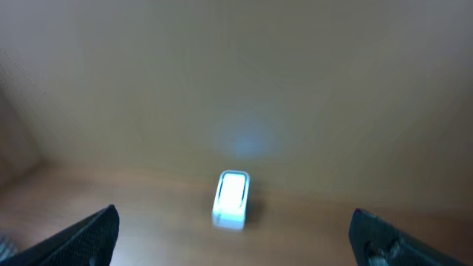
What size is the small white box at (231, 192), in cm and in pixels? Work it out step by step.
Physical size ~ 16.3 cm
Edges: (227, 228), (234, 170)
Size in the image = sqrt((234 - 227)**2 + (228 - 170)**2) = 58 px
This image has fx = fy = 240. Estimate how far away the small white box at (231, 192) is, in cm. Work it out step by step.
Distance from the camera = focal length * physical size / size in the image = 240 * 16.3 / 58 = 67.4 cm
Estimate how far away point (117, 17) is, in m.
0.571
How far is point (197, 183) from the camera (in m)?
0.818
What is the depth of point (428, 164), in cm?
59.0
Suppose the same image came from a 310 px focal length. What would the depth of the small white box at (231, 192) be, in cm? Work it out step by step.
Distance from the camera = focal length * physical size / size in the image = 310 * 16.3 / 58 = 87.1 cm
